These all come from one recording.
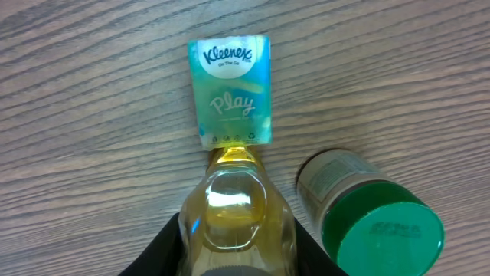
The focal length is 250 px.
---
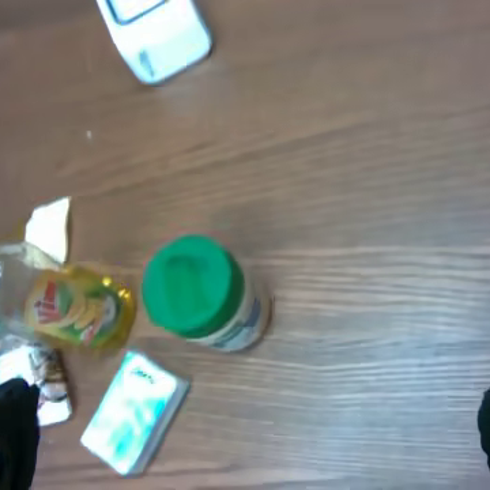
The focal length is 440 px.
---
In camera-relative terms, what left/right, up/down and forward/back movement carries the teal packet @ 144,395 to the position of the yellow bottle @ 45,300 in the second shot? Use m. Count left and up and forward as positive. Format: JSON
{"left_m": 0.061, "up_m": 0.075, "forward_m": -0.027}

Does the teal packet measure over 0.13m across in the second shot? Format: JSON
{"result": false}

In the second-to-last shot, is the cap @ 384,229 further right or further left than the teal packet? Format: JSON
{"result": "right"}

